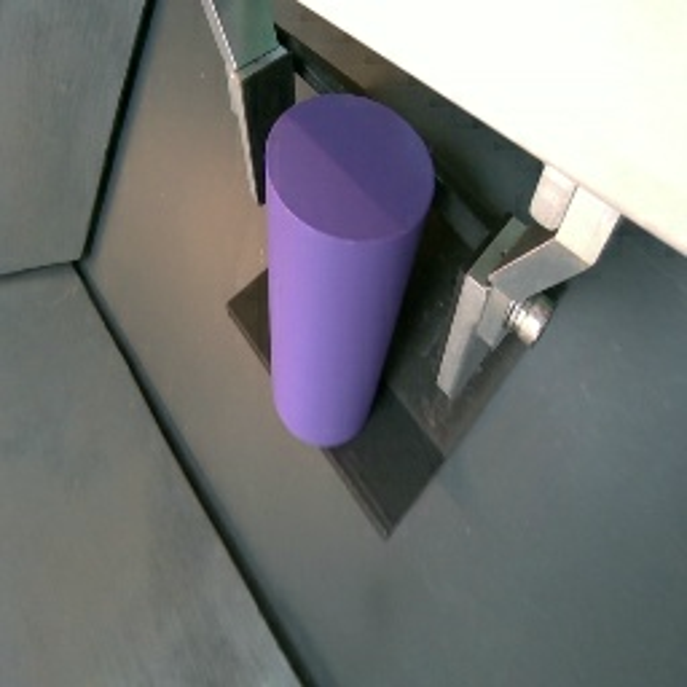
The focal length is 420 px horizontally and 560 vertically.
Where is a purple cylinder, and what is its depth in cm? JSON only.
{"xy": [352, 183], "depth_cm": 11.7}
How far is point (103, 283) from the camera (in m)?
0.345
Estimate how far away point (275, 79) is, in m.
0.142
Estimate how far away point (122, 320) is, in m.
0.336
